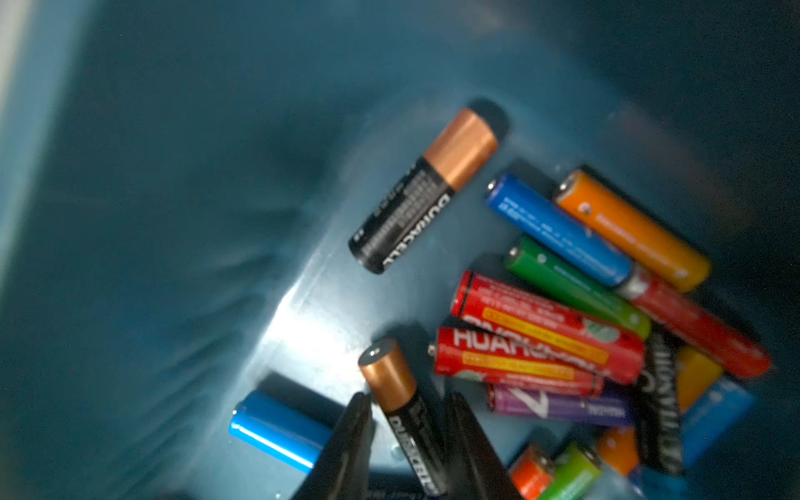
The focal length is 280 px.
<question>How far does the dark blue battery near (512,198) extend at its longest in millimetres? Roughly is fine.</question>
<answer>43</answer>
